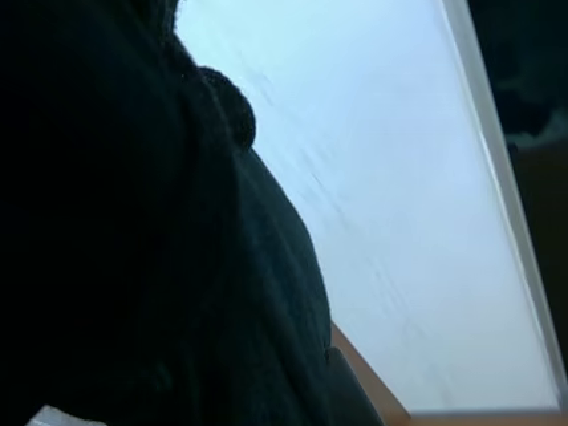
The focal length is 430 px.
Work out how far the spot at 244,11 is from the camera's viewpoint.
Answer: 446 mm.
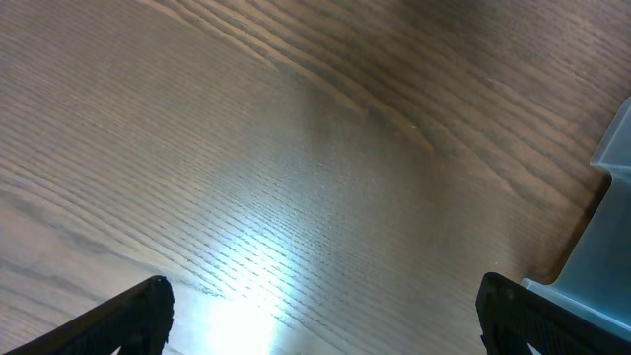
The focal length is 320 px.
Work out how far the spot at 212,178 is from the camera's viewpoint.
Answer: 259 mm.
